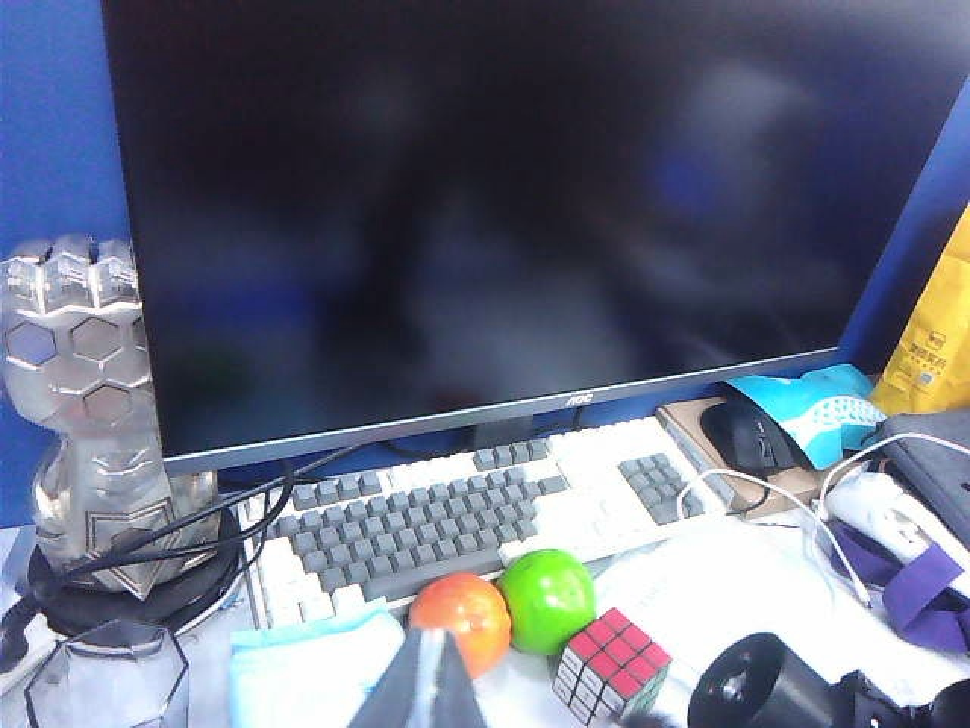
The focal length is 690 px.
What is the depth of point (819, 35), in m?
0.46
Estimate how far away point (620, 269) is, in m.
0.50
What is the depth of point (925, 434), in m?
0.72
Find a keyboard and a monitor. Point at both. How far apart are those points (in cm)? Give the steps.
Keyboard: at (355, 539), depth: about 56.7 cm
Monitor: at (422, 216), depth: about 40.0 cm
Gap across the image: about 24.1 cm
Depth gap = 56.7 - 40.0 = 16.7 cm
Total distance = sqrt(gap across the image^2 + depth gap^2) = sqrt(24.1^2 + 16.7^2) = 29.3 cm
